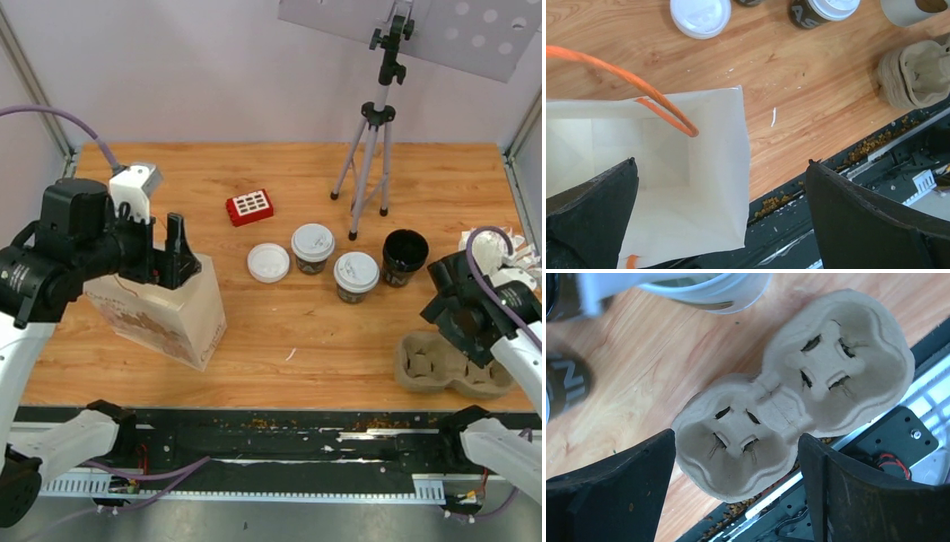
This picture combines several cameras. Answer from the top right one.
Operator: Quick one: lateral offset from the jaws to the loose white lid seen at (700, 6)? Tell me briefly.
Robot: Roughly 0.035 m left.
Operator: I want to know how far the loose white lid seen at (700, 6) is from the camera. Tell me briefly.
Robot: Around 0.437 m.
